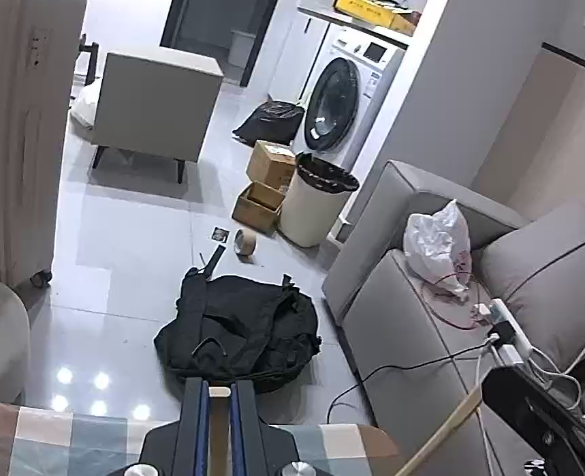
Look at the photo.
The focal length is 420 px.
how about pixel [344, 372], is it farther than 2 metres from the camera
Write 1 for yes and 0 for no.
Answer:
0
